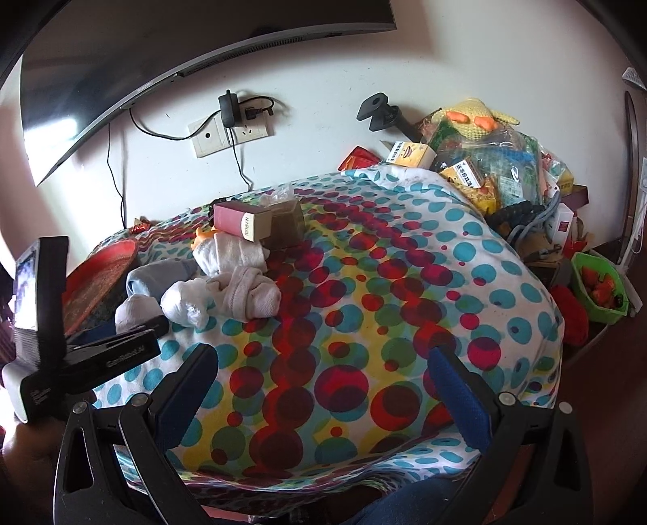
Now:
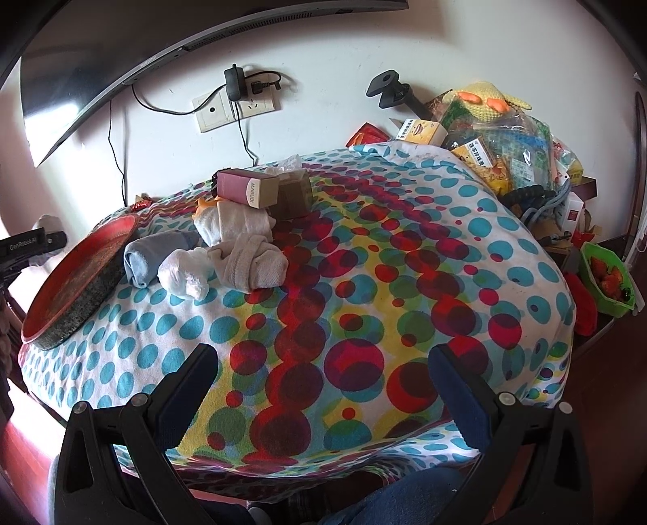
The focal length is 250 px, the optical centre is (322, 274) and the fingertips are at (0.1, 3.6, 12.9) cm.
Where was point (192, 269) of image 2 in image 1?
[193, 301]
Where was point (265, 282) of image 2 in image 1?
[260, 313]
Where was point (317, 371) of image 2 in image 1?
[308, 394]
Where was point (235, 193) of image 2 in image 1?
[230, 226]
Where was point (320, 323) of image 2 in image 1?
[311, 351]
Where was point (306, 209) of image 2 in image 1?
[298, 239]
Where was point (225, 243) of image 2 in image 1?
[222, 275]
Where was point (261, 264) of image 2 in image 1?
[256, 296]
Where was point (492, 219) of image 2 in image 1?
[477, 243]
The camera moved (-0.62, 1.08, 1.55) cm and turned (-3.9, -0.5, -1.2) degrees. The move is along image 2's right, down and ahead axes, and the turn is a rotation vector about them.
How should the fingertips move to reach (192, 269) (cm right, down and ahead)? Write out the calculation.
In image 1: (193, 301)
Lens distortion: too large to triangulate
Estimated depth ≈ 16.8 cm
Right of the camera ≈ -9.7 cm
Down from the camera ≈ -0.3 cm
From the fingertips = (right, down, depth) - fingertips = (-9.7, -0.3, 16.8) - (0.1, 3.6, 12.9) = (-9.8, -3.9, 3.9) cm
Would the fingertips close on that exact spot? no
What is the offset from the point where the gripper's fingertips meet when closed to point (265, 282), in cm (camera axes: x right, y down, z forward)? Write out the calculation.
In image 1: (260, 313)
Lens distortion: too large to triangulate
Estimated depth ≈ 18.1 cm
Right of the camera ≈ -4.3 cm
Down from the camera ≈ 0.6 cm
From the fingertips = (right, down, depth) - fingertips = (-4.3, 0.6, 18.1) - (0.1, 3.6, 12.9) = (-4.4, -3.0, 5.2) cm
Would the fingertips close on that exact spot? no
